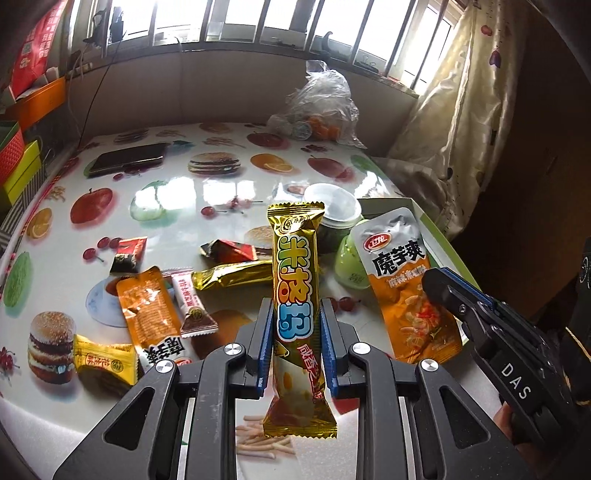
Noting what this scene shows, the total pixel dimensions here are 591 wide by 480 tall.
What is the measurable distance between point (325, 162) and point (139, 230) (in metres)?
0.371

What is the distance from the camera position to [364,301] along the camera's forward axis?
24.7 cm

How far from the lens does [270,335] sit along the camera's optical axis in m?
0.094

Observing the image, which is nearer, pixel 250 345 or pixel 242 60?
pixel 250 345

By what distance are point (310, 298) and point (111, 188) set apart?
367 millimetres

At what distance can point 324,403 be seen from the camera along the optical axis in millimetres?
88

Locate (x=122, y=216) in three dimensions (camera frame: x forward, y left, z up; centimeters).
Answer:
(24.4, 23.4, 4.4)

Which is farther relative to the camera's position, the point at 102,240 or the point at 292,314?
the point at 102,240

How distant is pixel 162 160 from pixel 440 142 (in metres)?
0.831

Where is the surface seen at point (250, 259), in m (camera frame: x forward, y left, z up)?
(0.230, 0.045, -0.012)

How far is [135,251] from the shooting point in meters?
0.205

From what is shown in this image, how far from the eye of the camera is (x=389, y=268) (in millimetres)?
152

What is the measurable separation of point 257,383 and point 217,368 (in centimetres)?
1.5

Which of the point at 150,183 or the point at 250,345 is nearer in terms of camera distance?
the point at 250,345

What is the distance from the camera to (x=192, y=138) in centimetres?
41.3

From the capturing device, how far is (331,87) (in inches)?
16.07

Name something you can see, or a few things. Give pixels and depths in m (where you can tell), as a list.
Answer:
- gold rice-bar packet (295, 281): 0.110 m
- gold bar (232, 277): 0.208 m
- yellow candy packet (103, 360)
- desk (177, 207): 0.277 m

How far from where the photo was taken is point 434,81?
523 millimetres
